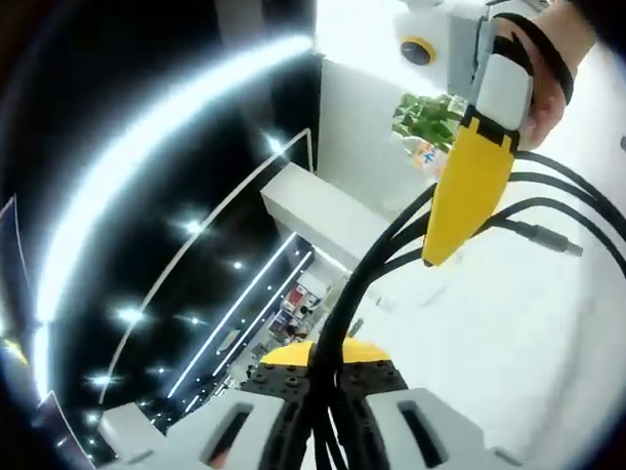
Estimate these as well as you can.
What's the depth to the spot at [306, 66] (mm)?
2279 mm

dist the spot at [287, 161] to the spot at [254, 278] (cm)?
277.3 cm

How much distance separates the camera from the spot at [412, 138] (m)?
0.401 m

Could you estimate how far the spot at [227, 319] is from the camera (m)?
4.530 m

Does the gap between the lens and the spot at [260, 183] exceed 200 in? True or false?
false

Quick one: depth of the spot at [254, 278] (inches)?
190.5 in

